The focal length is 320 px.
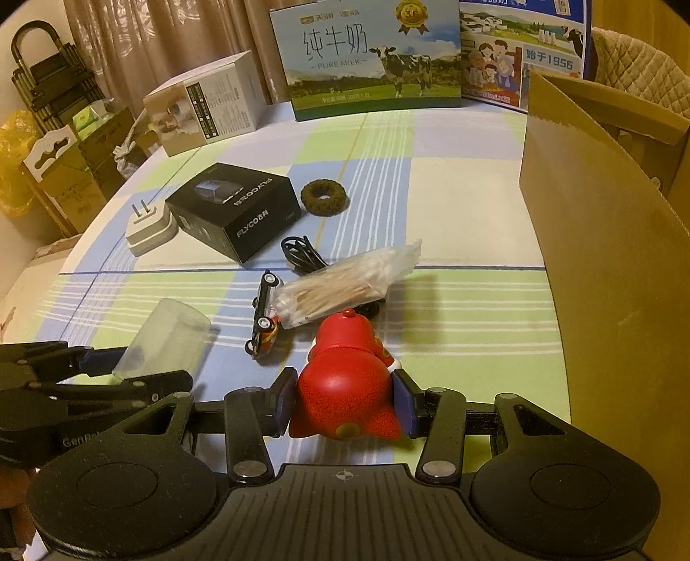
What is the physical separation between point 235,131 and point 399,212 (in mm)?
365

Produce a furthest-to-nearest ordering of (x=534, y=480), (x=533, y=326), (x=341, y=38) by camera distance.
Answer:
(x=341, y=38) → (x=533, y=326) → (x=534, y=480)

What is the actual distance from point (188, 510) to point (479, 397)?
0.169m

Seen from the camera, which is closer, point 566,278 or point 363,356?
point 363,356

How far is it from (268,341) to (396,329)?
0.083 meters

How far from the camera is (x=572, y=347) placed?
0.520 feet

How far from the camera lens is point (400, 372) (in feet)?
0.419

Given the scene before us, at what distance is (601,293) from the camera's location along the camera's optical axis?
12.4cm

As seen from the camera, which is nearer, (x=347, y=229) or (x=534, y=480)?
(x=534, y=480)

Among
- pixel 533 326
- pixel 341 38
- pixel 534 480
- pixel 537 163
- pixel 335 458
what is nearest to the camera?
pixel 534 480

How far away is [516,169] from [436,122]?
156 millimetres

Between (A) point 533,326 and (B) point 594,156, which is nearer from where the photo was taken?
(B) point 594,156

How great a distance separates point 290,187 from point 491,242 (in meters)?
0.182

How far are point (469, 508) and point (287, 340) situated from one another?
18.4 cm

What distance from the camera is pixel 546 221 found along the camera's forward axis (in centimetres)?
21.3

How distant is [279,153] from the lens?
402 mm

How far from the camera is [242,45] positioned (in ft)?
3.312

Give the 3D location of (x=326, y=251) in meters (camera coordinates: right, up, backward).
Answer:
(-0.016, 0.040, -0.268)

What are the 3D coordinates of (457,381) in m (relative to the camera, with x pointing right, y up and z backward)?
(0.067, -0.049, -0.181)

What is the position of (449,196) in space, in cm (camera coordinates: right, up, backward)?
(10.0, 9.9, -29.0)

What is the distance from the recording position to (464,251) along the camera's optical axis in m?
0.244

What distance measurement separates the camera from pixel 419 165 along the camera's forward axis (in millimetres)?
331

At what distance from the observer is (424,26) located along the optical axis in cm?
32.8
